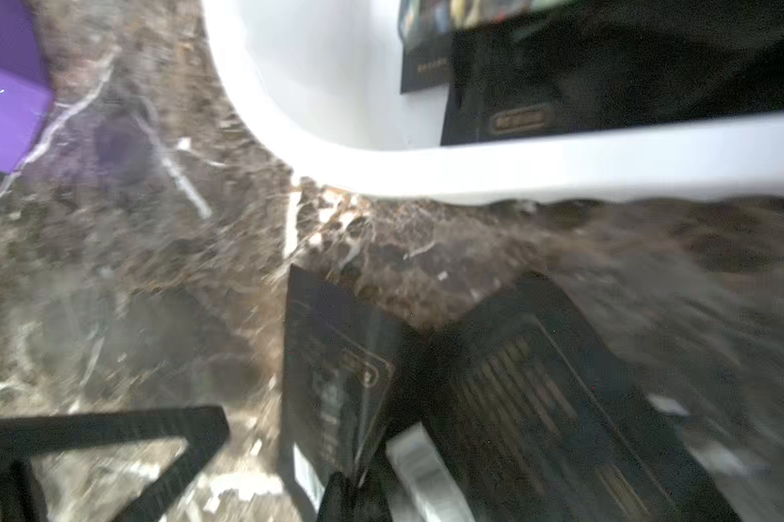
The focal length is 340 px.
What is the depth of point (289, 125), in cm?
6.2
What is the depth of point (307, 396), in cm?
13.3
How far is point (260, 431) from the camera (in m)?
0.155
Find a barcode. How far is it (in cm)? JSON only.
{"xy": [439, 500], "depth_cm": 11.5}
